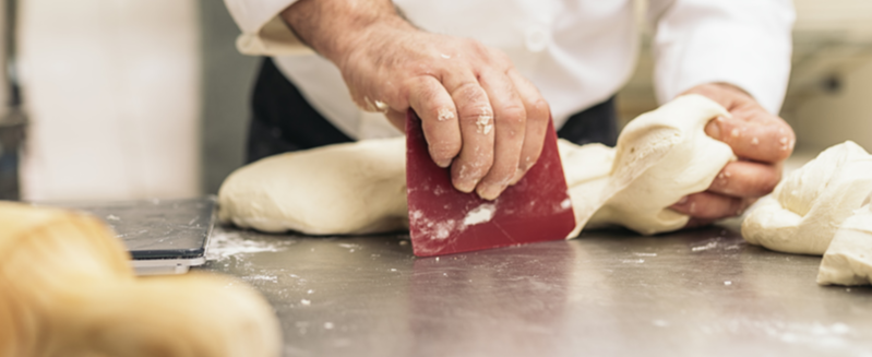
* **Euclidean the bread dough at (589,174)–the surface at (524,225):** 0.078 m.
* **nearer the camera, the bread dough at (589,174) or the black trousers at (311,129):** The bread dough.
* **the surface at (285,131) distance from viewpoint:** 0.860 m.
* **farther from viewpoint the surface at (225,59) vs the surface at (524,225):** The surface at (225,59).
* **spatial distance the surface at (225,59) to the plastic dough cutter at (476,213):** 0.680 m.
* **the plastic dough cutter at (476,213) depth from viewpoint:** 0.585 m.
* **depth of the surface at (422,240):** 0.565 m.
